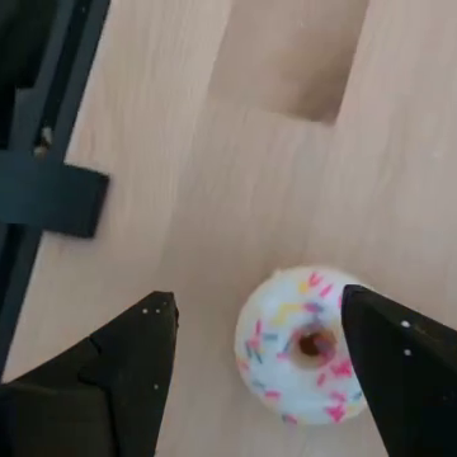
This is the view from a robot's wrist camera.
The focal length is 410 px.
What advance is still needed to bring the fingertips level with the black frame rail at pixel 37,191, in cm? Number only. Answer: 4.4
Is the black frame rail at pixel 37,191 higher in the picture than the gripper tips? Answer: yes
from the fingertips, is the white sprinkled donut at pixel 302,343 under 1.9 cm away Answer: no
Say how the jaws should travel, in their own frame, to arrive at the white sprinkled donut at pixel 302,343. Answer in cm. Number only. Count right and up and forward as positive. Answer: (1.5, -2.2, 1.2)
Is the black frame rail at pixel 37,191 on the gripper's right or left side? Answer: left
